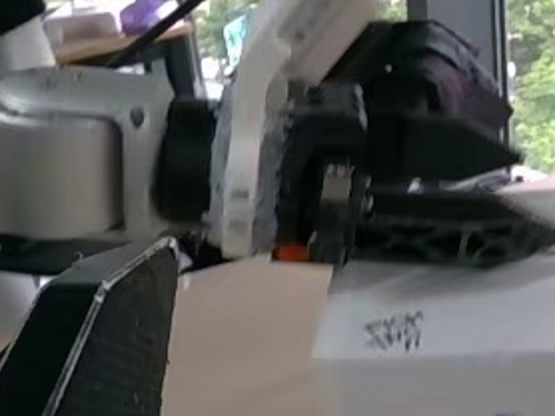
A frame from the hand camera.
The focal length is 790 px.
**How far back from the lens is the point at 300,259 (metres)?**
0.25 metres

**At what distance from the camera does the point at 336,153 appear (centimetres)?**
24 centimetres

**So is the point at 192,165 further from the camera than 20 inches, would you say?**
no

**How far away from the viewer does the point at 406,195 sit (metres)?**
0.25 metres

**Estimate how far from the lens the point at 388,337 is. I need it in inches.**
9 inches

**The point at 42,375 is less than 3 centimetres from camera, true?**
no

